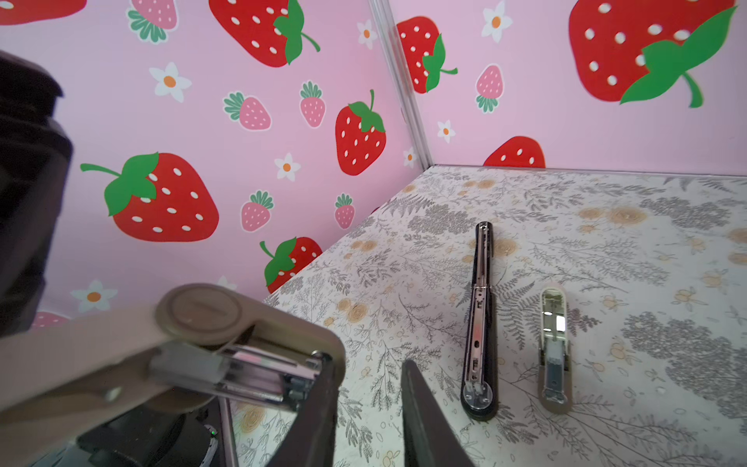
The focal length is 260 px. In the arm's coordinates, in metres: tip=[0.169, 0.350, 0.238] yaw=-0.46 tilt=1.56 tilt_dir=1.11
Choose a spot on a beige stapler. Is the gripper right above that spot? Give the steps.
Beige stapler: pixel (182, 355)
Spot straight below the gripper: below the picture
Offset right in the picture ≈ -0.040 m
Offset up in the picture ≈ -0.009 m (measured in the arm's xy plane; from this camera angle, the point appears above the landing spot)
Picture right, in the arm's axes = (cos(yaw), sin(yaw)) = (cos(-0.46), sin(-0.46)) = (0.896, -0.444)
Picture up, in the arm's axes = (-sin(yaw), cos(yaw)) = (0.444, 0.896)
Move = offset right * picture right + offset up * picture up = -0.040 * (0.896, -0.444) + (-0.009) * (0.444, 0.896) = (-0.040, 0.010) m
Goal = tip + move = (0.169, 0.350) + (-0.040, 0.010) = (0.129, 0.360) m
Length of the move = sqrt((-0.040)^2 + 0.010^2) = 0.041 m
Lined up (within 0.02 m)? 0.041 >= 0.02, so no
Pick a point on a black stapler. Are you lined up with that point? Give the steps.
Black stapler: pixel (481, 331)
Spot straight below the gripper: below the picture
Offset right in the picture ≈ 0.066 m
Offset up in the picture ≈ 0.160 m
Picture right, in the arm's axes = (cos(yaw), sin(yaw)) = (cos(-0.46), sin(-0.46)) = (0.896, -0.444)
Picture up, in the arm's axes = (-sin(yaw), cos(yaw)) = (0.444, 0.896)
Move = offset right * picture right + offset up * picture up = 0.066 * (0.896, -0.444) + 0.160 * (0.444, 0.896) = (0.130, 0.114) m
Goal = tip + move = (0.169, 0.350) + (0.130, 0.114) = (0.299, 0.464) m
Length of the move = sqrt(0.130^2 + 0.114^2) = 0.173 m
Lined up (within 0.02 m)? 0.173 >= 0.02, so no
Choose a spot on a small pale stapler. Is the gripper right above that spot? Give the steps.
Small pale stapler: pixel (554, 351)
Spot straight below the gripper: below the picture
Offset right in the picture ≈ 0.124 m
Offset up in the picture ≈ 0.119 m
Picture right, in the arm's axes = (cos(yaw), sin(yaw)) = (cos(-0.46), sin(-0.46)) = (0.896, -0.444)
Picture up, in the arm's axes = (-sin(yaw), cos(yaw)) = (0.444, 0.896)
Move = offset right * picture right + offset up * picture up = 0.124 * (0.896, -0.444) + 0.119 * (0.444, 0.896) = (0.164, 0.052) m
Goal = tip + move = (0.169, 0.350) + (0.164, 0.052) = (0.333, 0.402) m
Length of the move = sqrt(0.164^2 + 0.052^2) = 0.172 m
Lined up (within 0.02 m)? 0.172 >= 0.02, so no
